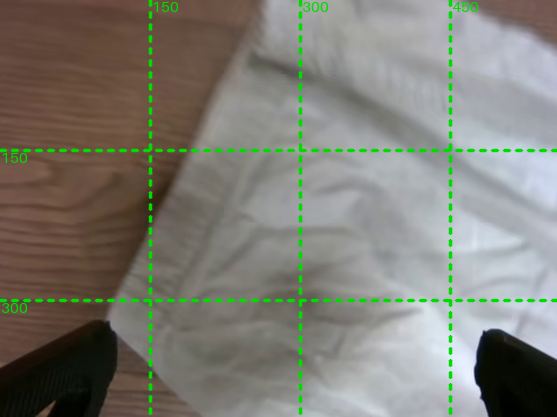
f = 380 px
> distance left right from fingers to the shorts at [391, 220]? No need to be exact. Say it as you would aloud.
six centimetres right
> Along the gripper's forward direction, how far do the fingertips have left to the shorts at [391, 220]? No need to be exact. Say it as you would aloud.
thirteen centimetres
